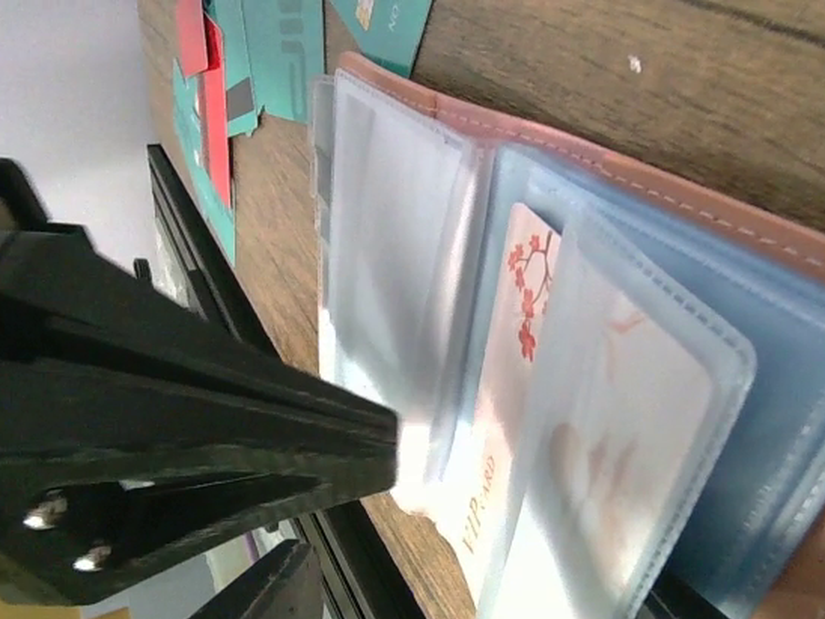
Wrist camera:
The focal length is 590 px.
[request] The teal card @ (220, 219): how far above or below the gripper axis, as the wrist camera sees it?
[reply] Offset is 0.4 centimetres up.
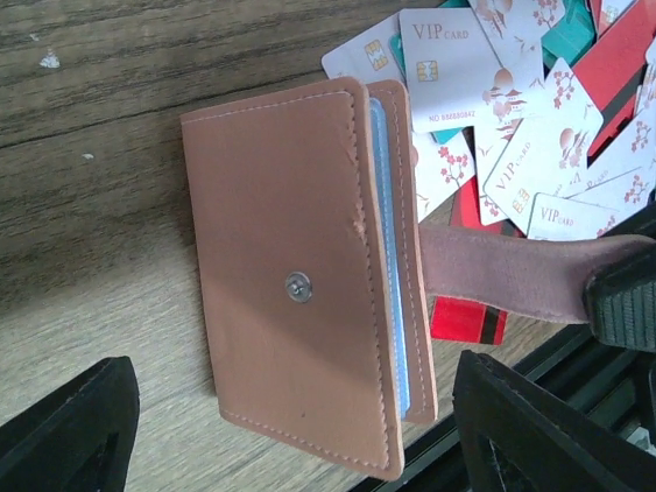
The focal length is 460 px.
[request] The white VIP card @ (460, 86): how far above or below the gripper axis, as the wrist camera sees it?
[reply] Offset is 3.7 centimetres up.
